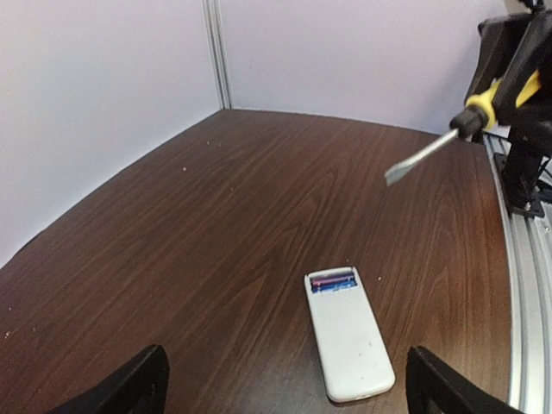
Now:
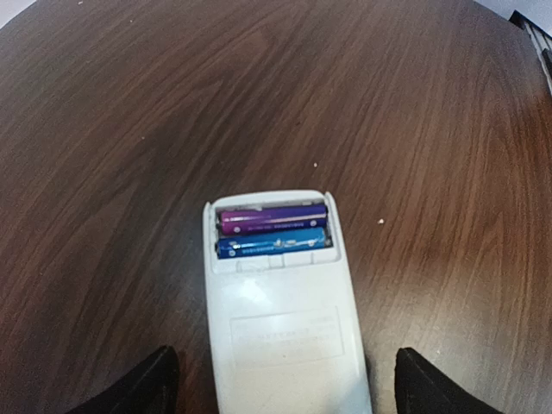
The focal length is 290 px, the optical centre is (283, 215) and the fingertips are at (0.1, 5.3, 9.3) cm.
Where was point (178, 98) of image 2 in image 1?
[277, 236]
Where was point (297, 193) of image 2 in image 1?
[341, 269]
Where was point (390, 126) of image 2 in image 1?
[381, 237]
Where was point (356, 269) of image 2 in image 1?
[370, 297]
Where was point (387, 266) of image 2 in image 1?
[384, 295]
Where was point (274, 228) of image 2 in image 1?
[333, 282]
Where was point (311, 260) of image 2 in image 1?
[349, 289]
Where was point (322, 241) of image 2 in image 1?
[353, 284]
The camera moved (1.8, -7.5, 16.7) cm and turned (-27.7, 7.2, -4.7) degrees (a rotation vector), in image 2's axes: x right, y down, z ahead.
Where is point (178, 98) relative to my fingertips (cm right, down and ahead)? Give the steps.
In image 1: (277, 236)
Lens distortion: too large to triangulate
Depth by eye: about 15.6 cm
Right of the camera: about -6.3 cm
Down from the camera: about -7.0 cm
Offset = (right, down, depth) - fingertips = (-6.3, -7.0, 15.6) - (0.1, 5.3, 9.3) = (-6.4, -12.3, 6.3) cm
Between the fingers? no
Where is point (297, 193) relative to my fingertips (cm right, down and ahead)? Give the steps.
In image 1: (341, 269)
Lens distortion: small
Without the rotation = (341, 269) rotated by (27.7, -7.2, 4.7) degrees = (305, 129)
Disparity in y = 129 - 193 = -64 px
Pixels from centre = 129 - 215 = -86 px
Depth = (focal length * move down - pixels from centre * move ahead) / disparity = (290 * (-7.5) - (-86) * 16.7) / (-64) = (-2175 - (-1436.2)) / (-64) = -738.8 / (-64) = 11.5 cm
Right of the camera = (x - centre x) * depth / focal length = (297 - 283) * 11.5 / 290 = 0.6 cm
Down from the camera = (y - centre y) * depth / focal length = (193 - 215) * 11.5 / 290 = -0.9 cm
Offset = (right, down, depth) - fingertips = (0.6, -0.9, 11.5) - (0.1, 5.3, 9.3) = (0.5, -6.2, 2.2) cm
Between the fingers? no
